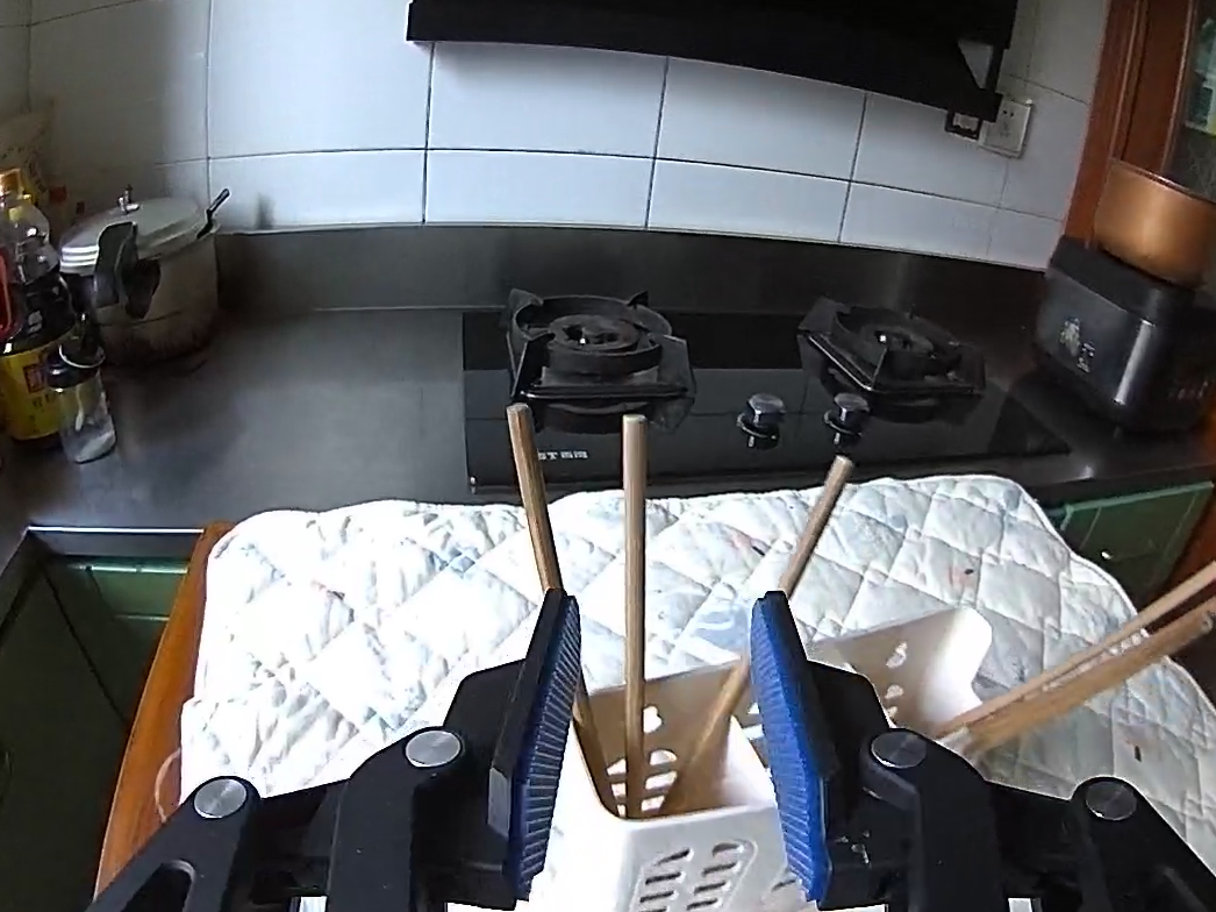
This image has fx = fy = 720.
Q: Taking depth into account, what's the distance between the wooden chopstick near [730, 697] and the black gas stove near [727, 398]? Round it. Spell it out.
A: Sixty centimetres.
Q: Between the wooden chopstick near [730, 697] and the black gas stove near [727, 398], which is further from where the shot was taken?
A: The black gas stove.
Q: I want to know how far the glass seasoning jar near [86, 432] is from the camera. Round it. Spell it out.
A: Fifty-six centimetres.
